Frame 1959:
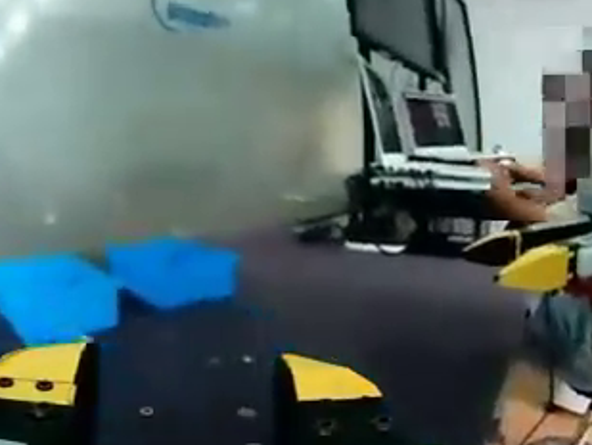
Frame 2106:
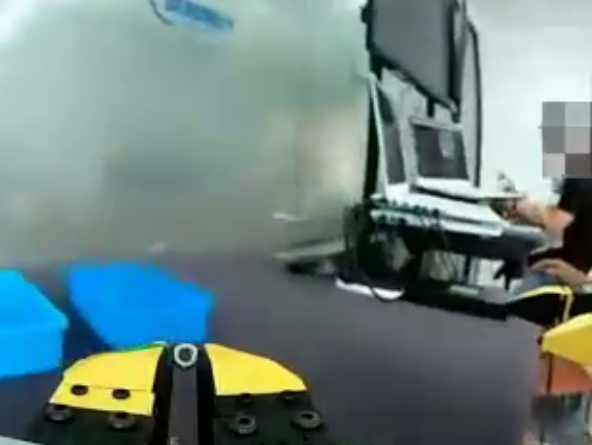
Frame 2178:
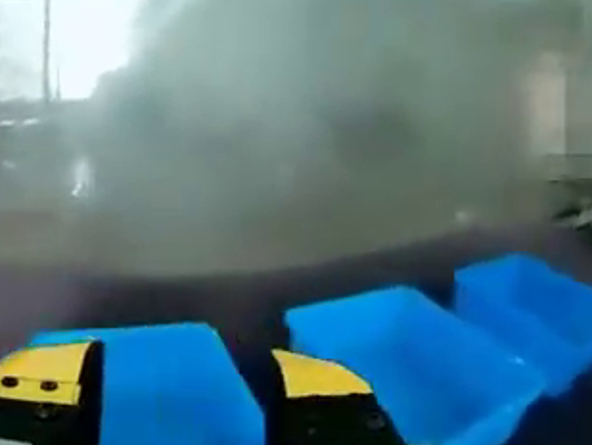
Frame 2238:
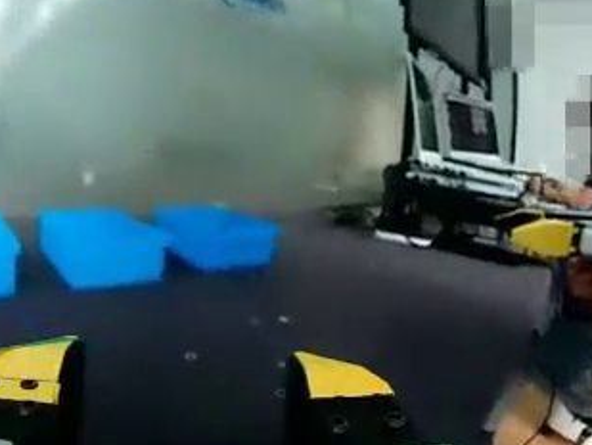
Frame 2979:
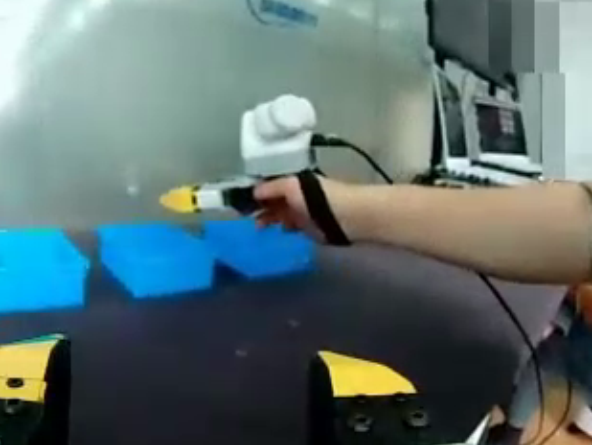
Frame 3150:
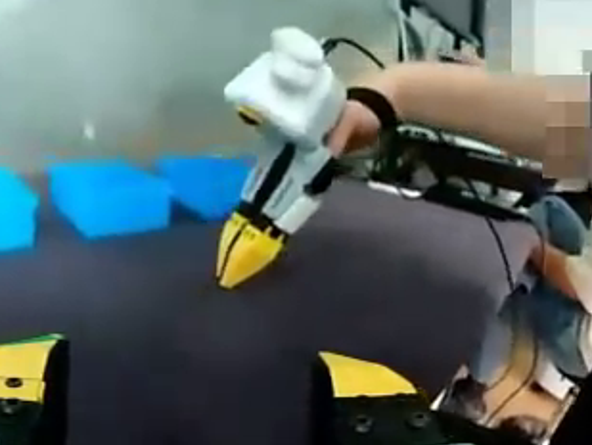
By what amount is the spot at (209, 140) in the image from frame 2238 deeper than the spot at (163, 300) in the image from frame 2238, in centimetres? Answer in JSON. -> {"answer_cm": 48.9}
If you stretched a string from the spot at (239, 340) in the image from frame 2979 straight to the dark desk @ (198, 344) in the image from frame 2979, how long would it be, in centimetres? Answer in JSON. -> {"answer_cm": 4.2}
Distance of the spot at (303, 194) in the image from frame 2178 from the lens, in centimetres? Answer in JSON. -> {"answer_cm": 51.7}
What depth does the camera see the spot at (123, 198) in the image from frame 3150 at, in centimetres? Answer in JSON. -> {"answer_cm": 41.5}
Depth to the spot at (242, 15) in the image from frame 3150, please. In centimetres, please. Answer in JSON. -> {"answer_cm": 88.5}
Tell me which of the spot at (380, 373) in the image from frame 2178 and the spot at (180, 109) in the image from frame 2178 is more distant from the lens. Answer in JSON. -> {"answer": "spot at (180, 109) in the image from frame 2178"}
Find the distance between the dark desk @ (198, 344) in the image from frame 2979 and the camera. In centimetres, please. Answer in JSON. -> {"answer_cm": 36.5}
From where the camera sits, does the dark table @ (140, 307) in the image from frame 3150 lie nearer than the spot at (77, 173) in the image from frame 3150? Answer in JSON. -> {"answer": true}
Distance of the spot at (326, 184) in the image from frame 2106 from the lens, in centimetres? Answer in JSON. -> {"answer_cm": 128.8}
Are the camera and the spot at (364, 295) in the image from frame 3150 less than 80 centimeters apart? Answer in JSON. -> {"answer": true}
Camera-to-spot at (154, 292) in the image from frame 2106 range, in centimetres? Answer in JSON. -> {"answer_cm": 49.3}
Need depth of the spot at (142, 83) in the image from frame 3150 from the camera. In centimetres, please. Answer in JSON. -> {"answer_cm": 74.7}
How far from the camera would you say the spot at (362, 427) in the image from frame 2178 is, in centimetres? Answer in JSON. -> {"answer_cm": 7.7}
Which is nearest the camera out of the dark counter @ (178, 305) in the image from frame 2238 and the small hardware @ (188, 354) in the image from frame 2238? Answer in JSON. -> {"answer": "small hardware"}
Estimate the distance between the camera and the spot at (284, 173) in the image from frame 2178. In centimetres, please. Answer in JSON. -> {"answer_cm": 49.6}
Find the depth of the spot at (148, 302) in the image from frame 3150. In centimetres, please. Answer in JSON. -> {"answer_cm": 31.1}
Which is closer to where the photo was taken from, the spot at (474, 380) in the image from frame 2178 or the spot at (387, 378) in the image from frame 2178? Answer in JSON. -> {"answer": "spot at (474, 380) in the image from frame 2178"}
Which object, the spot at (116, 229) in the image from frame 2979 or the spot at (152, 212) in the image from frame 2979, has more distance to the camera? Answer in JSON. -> {"answer": "spot at (152, 212) in the image from frame 2979"}
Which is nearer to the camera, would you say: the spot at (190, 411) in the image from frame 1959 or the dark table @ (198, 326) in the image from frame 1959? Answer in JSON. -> {"answer": "spot at (190, 411) in the image from frame 1959"}
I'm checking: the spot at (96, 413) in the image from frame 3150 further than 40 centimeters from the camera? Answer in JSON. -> {"answer": false}
